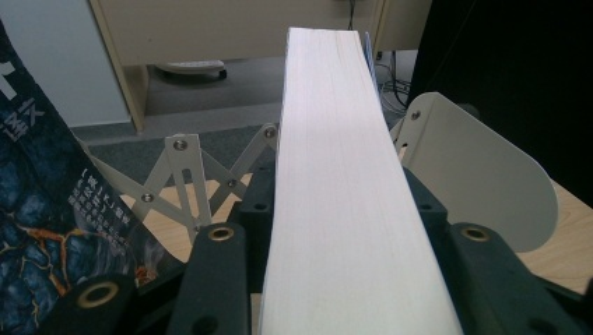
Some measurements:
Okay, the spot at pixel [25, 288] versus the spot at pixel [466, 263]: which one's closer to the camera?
The spot at pixel [466, 263].
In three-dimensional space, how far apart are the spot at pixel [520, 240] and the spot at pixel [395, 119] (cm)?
Around 156.0 centimeters.
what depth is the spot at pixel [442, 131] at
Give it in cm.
Around 27.0 centimeters.
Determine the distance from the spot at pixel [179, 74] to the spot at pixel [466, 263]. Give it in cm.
Around 209.6 centimeters.
